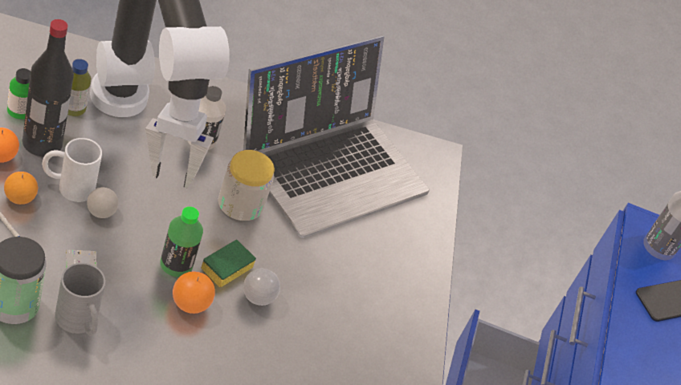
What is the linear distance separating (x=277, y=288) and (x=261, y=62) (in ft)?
5.172

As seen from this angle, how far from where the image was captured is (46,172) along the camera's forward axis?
239.1 centimetres

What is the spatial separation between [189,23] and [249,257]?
0.475 metres

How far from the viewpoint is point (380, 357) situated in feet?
7.728

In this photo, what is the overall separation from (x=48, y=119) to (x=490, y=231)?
1.549 meters

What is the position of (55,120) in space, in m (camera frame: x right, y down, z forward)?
(-0.524, -0.132, 2.397)

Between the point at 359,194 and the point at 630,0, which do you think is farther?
the point at 630,0

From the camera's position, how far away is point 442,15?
4.177 meters

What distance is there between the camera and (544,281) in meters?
3.519

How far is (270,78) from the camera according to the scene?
8.234 feet

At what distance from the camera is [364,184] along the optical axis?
262.0 cm

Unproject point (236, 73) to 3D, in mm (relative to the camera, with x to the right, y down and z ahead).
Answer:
(-299, -343, 3743)

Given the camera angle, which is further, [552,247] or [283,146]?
[552,247]

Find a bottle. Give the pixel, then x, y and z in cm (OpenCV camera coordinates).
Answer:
(48, 95), at (-52.6, -17.4, 234.4)

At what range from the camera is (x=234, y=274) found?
236.8 centimetres

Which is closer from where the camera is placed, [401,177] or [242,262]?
[242,262]

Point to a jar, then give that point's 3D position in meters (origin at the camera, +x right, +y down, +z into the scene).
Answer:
(21,279), at (-0.517, 0.141, 2.110)

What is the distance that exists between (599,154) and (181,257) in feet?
6.384

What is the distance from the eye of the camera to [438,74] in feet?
13.054
